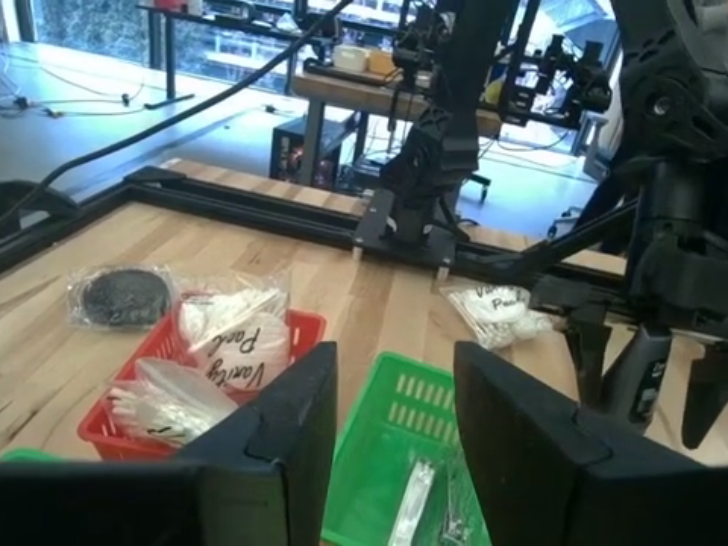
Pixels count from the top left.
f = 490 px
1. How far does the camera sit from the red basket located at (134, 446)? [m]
0.25 m
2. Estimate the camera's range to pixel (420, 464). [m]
0.33 m
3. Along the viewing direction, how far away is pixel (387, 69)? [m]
2.05 m
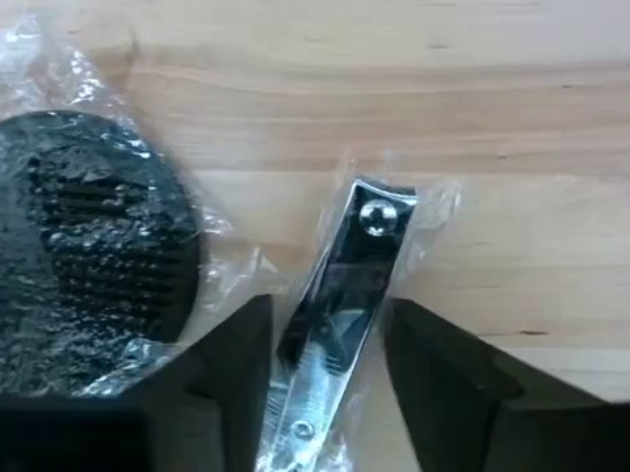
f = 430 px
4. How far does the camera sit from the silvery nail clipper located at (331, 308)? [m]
0.09 m
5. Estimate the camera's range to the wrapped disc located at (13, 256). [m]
0.09 m
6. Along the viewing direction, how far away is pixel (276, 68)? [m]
0.10 m
